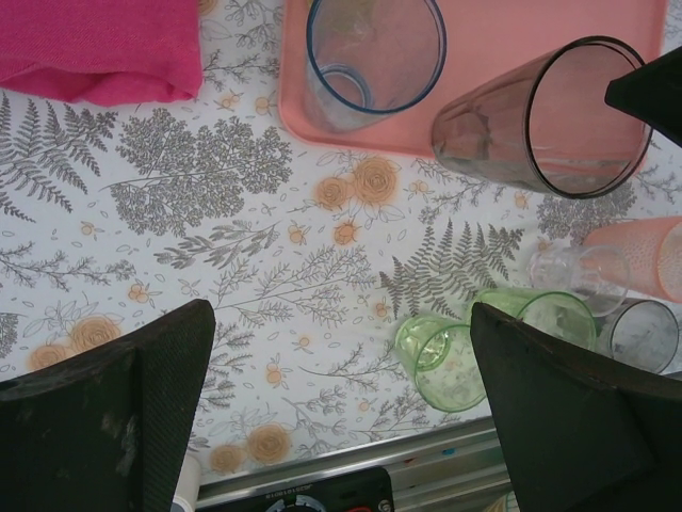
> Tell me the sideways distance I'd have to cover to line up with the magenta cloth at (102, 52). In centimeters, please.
Left: 17.6 centimeters.
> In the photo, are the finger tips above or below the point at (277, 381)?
Above.
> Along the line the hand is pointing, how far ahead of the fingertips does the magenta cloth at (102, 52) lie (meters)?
About 0.225 meters.
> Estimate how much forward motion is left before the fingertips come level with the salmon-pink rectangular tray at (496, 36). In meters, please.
About 0.337 meters.
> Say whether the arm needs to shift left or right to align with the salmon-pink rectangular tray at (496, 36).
Right.
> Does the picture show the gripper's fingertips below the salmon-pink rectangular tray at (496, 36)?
Yes.
